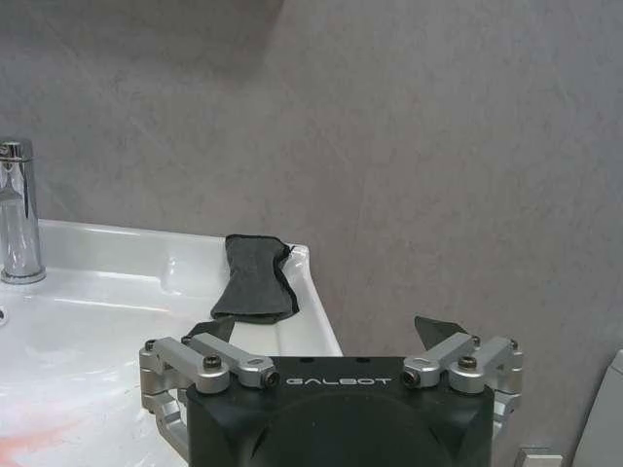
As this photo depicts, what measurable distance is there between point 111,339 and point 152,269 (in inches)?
4.84

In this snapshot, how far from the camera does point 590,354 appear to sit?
0.76m

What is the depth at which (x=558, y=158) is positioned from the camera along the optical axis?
646mm

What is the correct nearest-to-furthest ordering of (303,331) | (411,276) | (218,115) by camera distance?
1. (303,331)
2. (218,115)
3. (411,276)

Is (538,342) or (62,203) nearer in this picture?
(62,203)

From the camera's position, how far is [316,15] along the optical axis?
1.766 feet

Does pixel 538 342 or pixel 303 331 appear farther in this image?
pixel 538 342

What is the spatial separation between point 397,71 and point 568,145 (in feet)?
1.09

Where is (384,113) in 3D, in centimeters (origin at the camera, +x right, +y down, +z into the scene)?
(12.2, -19.1, 58.9)

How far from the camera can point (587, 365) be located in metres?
0.77

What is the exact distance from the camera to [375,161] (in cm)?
60.7

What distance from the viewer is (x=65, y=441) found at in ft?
1.32

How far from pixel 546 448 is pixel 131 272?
2.993 ft

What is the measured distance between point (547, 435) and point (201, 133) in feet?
3.02

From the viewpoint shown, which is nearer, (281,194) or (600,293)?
(281,194)

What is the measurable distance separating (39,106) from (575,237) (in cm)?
89.8

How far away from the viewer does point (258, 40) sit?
1.760ft

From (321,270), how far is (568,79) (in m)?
0.51

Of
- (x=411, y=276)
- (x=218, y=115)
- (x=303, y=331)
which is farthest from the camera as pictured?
(x=411, y=276)

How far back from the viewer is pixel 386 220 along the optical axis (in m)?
0.64

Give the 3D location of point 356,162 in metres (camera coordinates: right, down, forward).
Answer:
(0.080, -0.116, 0.603)

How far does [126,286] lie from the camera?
1.769 feet

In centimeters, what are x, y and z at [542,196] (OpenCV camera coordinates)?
(41.4, -7.0, 66.1)
